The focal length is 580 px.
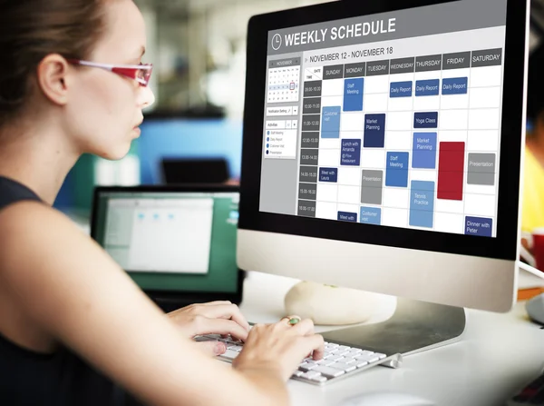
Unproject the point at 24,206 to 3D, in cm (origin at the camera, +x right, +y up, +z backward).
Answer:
(-24, 0, -57)

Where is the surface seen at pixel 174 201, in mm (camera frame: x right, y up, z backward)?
(-215, 4, -1278)

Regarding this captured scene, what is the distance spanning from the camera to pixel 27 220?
55 centimetres

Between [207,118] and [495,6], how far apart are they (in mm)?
2084

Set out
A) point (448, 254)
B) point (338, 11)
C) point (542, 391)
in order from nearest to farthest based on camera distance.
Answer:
point (542, 391) → point (448, 254) → point (338, 11)

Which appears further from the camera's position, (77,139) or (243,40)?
(243,40)

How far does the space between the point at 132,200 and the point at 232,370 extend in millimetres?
756

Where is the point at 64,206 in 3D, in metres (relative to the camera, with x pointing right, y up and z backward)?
(-1.27, -0.02, -3.55)

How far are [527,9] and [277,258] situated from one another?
22.1 inches

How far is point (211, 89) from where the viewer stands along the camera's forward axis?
609 cm

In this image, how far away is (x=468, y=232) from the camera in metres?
0.80

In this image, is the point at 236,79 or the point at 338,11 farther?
the point at 236,79

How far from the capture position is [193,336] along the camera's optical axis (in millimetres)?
859

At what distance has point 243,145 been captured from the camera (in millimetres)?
1114

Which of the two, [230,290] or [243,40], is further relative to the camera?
[243,40]

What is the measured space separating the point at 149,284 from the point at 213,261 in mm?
156

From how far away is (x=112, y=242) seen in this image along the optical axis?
131 cm

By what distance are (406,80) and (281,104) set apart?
251 mm

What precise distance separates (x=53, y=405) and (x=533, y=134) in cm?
248

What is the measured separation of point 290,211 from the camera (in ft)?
3.35

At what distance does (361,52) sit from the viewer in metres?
0.93

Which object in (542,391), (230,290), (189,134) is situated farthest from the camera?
(189,134)

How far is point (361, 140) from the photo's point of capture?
3.00ft
